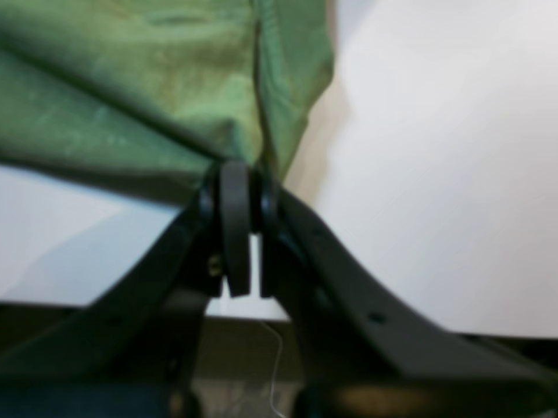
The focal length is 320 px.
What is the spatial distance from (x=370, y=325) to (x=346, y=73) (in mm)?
130

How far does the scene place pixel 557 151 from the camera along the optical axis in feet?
0.61

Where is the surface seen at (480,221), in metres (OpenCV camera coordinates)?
(0.106, 0.007, 0.179)

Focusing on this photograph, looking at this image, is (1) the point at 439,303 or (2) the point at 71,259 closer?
(2) the point at 71,259

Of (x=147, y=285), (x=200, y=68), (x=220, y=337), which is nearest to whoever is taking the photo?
(x=147, y=285)

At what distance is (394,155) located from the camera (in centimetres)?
16.4

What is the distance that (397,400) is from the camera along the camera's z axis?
0.04m

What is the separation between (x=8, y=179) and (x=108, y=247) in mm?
50

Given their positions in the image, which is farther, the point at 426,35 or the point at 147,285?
the point at 426,35

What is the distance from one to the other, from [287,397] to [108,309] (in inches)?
42.83

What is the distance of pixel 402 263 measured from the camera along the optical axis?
6.72 inches

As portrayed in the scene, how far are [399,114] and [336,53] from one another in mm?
43

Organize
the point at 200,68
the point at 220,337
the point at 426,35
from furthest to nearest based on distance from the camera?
1. the point at 220,337
2. the point at 426,35
3. the point at 200,68

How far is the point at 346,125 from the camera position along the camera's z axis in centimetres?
15.7

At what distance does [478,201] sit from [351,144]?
7.7cm

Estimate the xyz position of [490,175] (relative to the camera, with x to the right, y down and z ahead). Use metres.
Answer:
(0.110, -0.018, 0.178)

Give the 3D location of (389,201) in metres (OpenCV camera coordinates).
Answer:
(0.054, -0.004, 0.165)

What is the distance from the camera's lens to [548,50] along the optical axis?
17.9 centimetres

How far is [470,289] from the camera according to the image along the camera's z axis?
18.2 centimetres

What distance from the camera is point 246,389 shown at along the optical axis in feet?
3.13

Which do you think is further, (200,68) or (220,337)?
(220,337)

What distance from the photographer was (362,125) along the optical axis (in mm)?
159

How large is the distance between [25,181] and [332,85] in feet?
0.47
